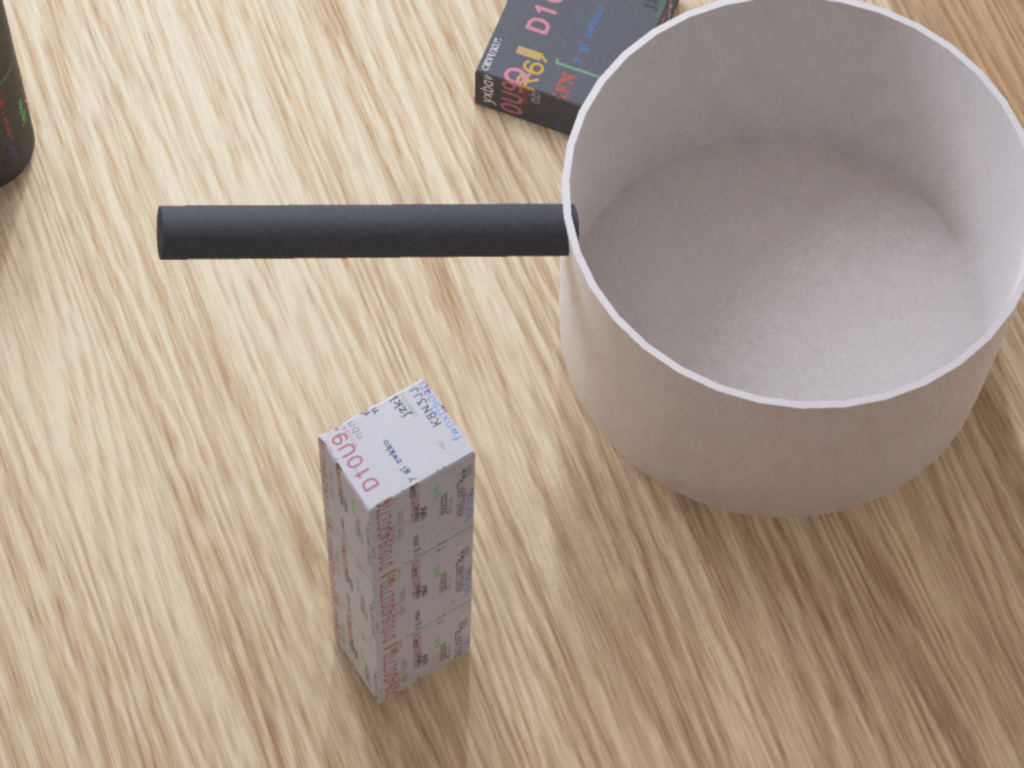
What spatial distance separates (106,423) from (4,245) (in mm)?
103

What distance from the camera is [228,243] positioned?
3.844ft

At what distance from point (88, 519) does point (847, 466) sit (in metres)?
0.33

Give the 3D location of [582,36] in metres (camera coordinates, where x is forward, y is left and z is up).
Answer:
(1.347, -0.033, 0.160)

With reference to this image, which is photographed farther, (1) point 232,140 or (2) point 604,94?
(1) point 232,140

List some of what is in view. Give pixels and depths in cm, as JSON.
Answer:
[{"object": "pot", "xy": [746, 249], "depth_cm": 132.7}]

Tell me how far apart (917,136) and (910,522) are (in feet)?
0.58

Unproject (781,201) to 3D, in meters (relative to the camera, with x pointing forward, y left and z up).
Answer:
(1.339, -0.124, 0.084)

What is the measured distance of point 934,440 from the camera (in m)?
1.25

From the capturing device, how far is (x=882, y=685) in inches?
48.78

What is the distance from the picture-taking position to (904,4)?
7.946 feet

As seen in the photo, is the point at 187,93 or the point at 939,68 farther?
the point at 187,93

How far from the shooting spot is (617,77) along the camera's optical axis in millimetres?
1245

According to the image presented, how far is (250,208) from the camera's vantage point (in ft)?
3.86

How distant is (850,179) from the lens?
4.413 ft

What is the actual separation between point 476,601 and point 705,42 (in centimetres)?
26.3

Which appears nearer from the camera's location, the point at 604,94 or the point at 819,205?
the point at 604,94

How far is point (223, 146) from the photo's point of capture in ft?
4.43
